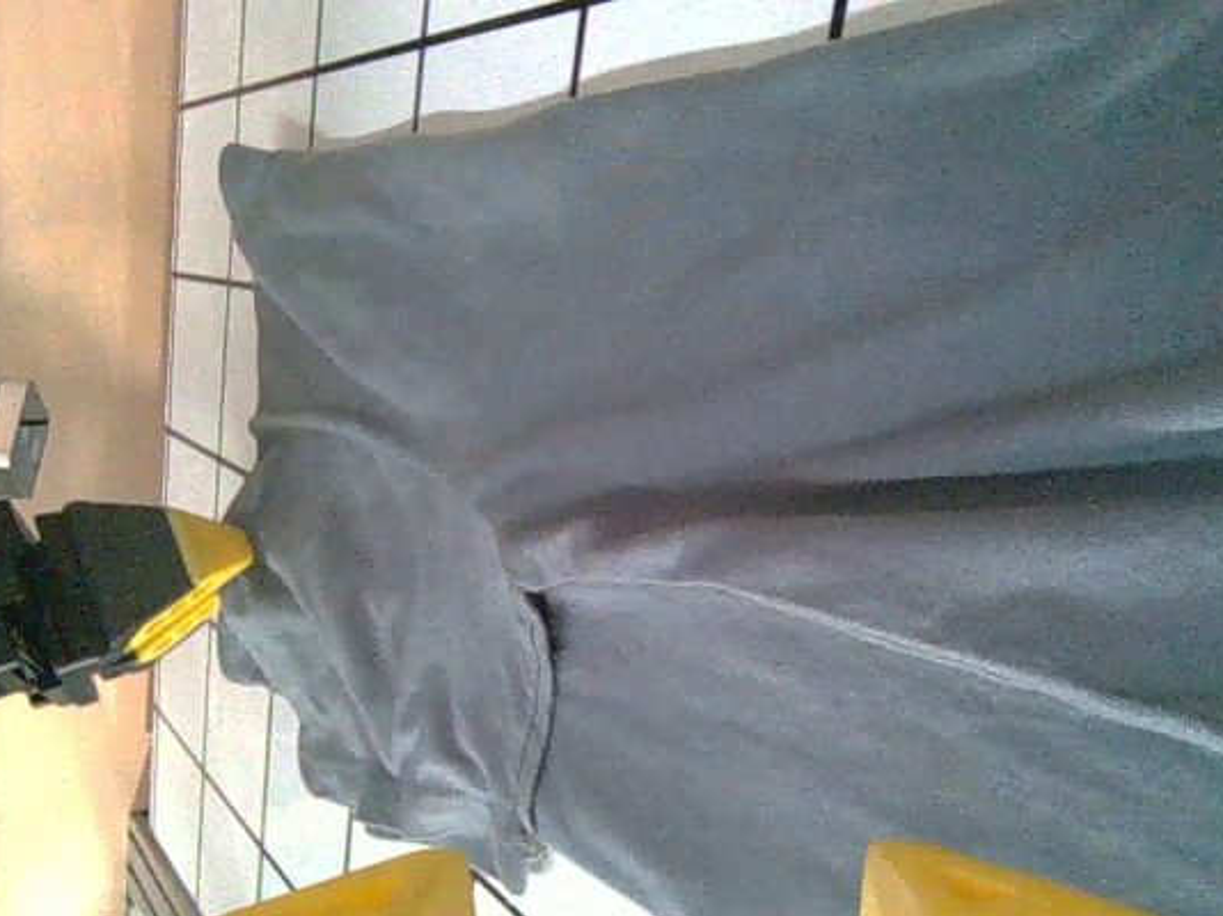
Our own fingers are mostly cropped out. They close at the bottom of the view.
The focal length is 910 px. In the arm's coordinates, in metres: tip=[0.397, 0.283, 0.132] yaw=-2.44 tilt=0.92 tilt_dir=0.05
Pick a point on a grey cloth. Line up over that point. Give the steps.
Grey cloth: pixel (814, 456)
Spot straight below the gripper: (1102, 747)
Gap right in the image ≈ -0.062 m
Gap up in the image ≈ 0.063 m
Image right, in the arm's axes = (cos(yaw), sin(yaw)) = (cos(-2.44), sin(-2.44)) = (-0.764, -0.645)
Image up, in the arm's axes = (-sin(yaw), cos(yaw)) = (0.645, -0.764)
Move = gap right × image right + gap up × image up = -0.062 × (-0.764, -0.645) + 0.063 × (0.645, -0.764) = (0.088, -0.008) m
Target = tip + move = (0.397, 0.283) + (0.088, -0.008) = (0.485, 0.275) m
Length of the move = √(0.088² + (-0.008)²) = 0.088 m
Lined up before moving (within 0.02 m)? 0.088 ≥ 0.02, so no
